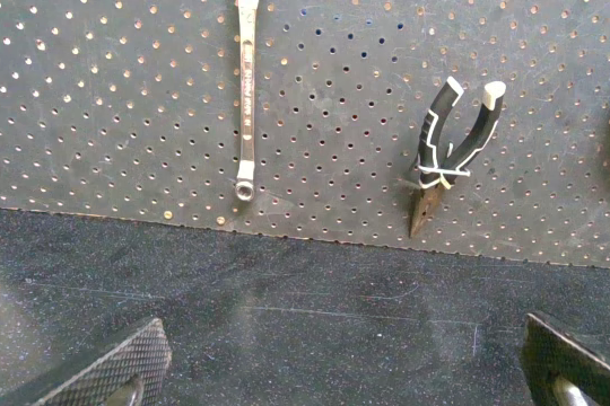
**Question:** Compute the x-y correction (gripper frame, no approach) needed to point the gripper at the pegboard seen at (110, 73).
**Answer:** Left by 204 millimeters, then up by 36 millimeters.

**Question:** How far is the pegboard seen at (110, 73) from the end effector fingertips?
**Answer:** 316 millimeters.

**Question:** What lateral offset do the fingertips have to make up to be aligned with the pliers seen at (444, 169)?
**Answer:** Right by 78 millimeters.

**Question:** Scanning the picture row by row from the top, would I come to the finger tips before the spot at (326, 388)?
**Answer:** Yes.

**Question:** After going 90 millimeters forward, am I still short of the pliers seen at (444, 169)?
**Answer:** Yes.

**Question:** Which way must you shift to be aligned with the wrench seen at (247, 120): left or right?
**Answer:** Left.

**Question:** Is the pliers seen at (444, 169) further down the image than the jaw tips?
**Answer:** No.

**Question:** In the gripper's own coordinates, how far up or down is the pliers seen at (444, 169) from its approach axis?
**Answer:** Down by 38 millimeters.

